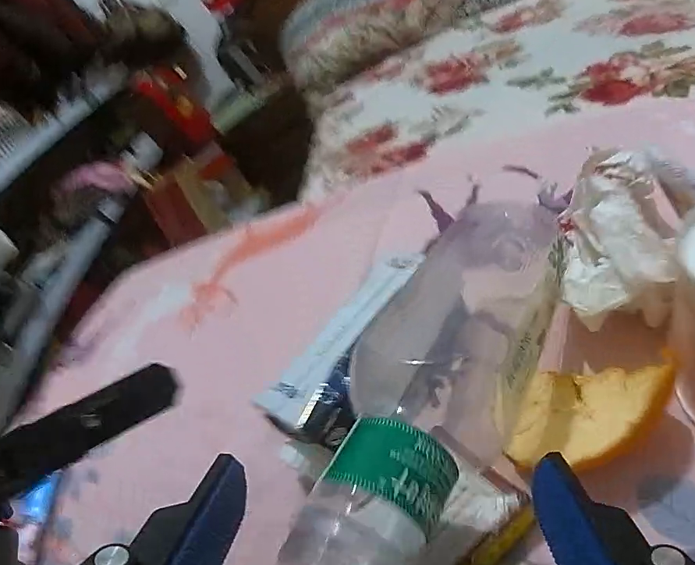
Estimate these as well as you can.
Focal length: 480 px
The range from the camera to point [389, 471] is 134 millimetres.
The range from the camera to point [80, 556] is 315 millimetres.
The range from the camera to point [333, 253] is 434 millimetres.
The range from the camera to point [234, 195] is 2112 millimetres.
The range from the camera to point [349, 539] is 123 millimetres.
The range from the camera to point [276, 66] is 2129 millimetres.
